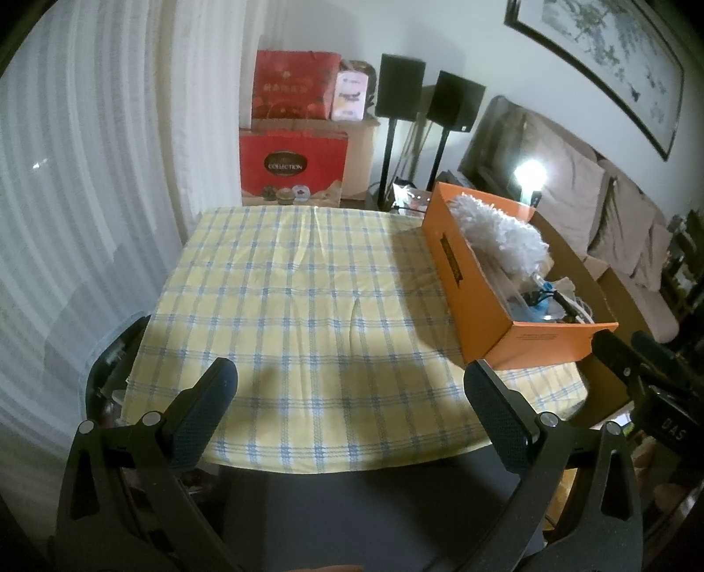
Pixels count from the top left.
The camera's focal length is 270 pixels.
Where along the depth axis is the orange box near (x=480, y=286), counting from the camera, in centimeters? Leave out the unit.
26.7
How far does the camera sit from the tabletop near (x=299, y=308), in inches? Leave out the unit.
12.5
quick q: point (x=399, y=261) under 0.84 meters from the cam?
Yes.
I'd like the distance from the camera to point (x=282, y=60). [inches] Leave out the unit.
20.3
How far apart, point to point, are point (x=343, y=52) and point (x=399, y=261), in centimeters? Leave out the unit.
95.8
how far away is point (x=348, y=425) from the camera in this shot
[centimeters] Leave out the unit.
22.7
